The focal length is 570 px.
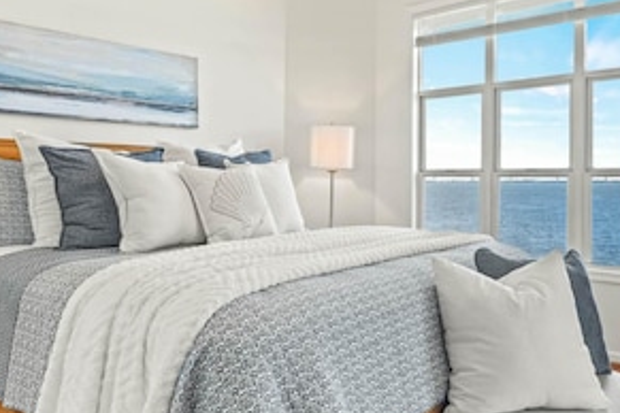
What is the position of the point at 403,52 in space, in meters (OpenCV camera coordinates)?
(0.74, -1.23, 4.61)

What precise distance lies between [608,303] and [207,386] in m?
3.34

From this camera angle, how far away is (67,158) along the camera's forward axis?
232 cm

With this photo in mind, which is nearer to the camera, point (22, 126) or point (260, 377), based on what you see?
point (260, 377)

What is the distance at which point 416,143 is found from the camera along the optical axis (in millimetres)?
4620

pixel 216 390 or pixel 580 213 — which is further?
pixel 580 213

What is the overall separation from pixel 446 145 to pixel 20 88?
9.90 ft

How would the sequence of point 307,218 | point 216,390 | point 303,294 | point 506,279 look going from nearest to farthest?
point 216,390 < point 303,294 < point 506,279 < point 307,218

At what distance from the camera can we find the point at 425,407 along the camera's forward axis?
59.0 inches

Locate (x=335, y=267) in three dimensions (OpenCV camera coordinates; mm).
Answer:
(66, 167, 1562)

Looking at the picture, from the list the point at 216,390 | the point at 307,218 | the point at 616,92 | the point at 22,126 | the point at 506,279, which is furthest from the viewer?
the point at 307,218

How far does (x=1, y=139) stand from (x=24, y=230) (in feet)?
2.05

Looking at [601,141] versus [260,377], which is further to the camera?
[601,141]

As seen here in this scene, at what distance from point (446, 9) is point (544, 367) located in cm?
342

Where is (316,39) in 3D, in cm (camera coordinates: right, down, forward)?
(4, -133, 456)

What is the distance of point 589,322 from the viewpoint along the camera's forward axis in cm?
192

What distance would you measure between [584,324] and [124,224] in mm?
1650

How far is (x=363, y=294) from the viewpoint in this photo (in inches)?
56.6

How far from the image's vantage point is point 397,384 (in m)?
1.42

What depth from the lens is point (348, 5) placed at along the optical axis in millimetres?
4677

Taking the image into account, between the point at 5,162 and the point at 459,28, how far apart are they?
333 centimetres

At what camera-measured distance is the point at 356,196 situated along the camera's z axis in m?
4.74

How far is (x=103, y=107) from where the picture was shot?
3161mm
